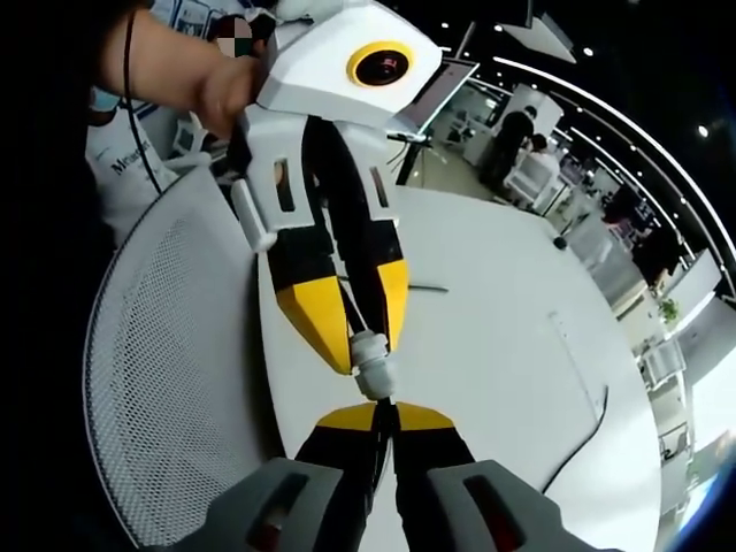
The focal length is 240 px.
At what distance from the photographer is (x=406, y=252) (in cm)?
43.8

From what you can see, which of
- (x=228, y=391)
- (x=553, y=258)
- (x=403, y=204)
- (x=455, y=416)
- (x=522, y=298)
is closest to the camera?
(x=228, y=391)

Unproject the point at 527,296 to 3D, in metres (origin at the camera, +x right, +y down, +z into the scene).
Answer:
(0.340, 0.024, 0.483)

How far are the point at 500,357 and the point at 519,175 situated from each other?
2.572 m

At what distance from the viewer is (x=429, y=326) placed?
0.350 meters

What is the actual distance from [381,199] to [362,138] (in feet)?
0.127

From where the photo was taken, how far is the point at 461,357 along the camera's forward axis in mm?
331

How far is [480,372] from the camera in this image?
0.323 metres

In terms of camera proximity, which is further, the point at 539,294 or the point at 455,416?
the point at 539,294

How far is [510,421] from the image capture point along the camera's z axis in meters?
0.282

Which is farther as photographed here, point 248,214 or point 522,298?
point 522,298

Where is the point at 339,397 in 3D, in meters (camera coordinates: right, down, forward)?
(-0.043, 0.125, 0.250)

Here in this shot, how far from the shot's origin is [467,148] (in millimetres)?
3372

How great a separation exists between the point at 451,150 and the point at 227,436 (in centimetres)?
461.0

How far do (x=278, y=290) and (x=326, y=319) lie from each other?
0.076 ft

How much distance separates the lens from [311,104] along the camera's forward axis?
0.088m

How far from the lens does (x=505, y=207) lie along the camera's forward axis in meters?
0.792
